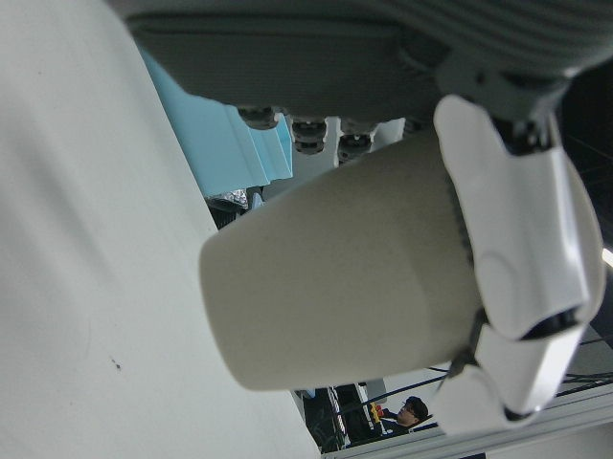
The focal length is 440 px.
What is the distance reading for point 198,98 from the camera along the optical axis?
0.53m

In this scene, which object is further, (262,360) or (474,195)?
(262,360)

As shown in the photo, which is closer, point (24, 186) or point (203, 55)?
point (203, 55)

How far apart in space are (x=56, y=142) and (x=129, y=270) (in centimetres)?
10.9

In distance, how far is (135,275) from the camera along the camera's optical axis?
356 millimetres

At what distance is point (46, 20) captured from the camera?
1.088ft

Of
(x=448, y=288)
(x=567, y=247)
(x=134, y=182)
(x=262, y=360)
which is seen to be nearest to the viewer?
(x=567, y=247)

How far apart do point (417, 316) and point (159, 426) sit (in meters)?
0.29

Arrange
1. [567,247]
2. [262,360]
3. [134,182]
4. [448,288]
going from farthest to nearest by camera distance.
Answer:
[134,182]
[262,360]
[448,288]
[567,247]

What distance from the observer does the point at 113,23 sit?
1.493 feet

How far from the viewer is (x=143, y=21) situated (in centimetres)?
7.7

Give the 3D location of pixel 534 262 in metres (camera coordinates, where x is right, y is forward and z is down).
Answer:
(0.038, 0.074, 0.006)

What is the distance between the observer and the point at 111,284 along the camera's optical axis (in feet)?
1.05

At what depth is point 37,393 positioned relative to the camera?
226 mm

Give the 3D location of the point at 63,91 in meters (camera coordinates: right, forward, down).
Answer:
(-0.182, 0.328, -0.102)

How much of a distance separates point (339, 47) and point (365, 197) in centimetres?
4.6

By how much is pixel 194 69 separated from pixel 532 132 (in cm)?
6.2

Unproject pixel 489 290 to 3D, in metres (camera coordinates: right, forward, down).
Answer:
(0.034, 0.083, 0.012)

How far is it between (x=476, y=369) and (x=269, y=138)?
486 millimetres

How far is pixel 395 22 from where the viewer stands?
0.238ft

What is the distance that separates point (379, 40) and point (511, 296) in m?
0.05

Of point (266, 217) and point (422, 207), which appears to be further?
point (266, 217)

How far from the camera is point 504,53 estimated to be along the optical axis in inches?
2.45
